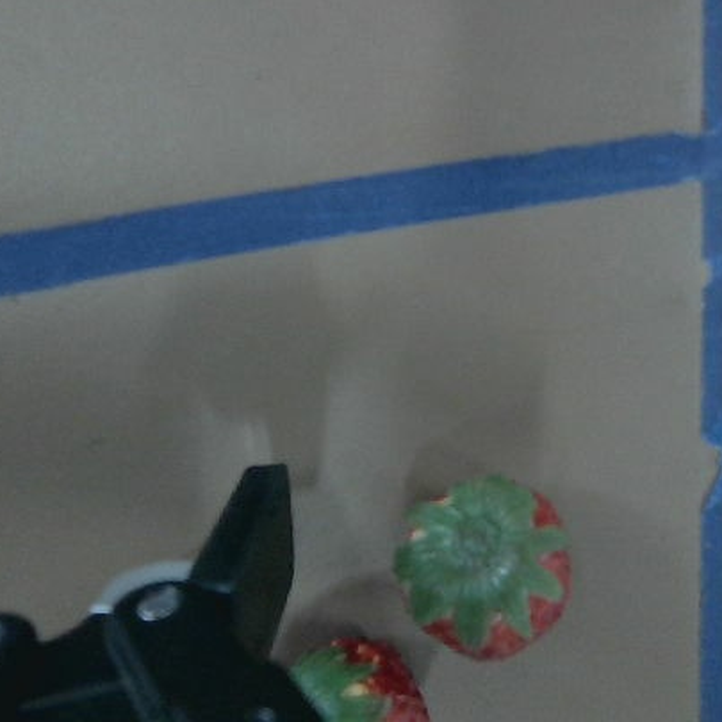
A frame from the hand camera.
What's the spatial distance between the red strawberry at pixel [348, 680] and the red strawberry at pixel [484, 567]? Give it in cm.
3.6
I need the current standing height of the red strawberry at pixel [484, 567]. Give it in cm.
3.0
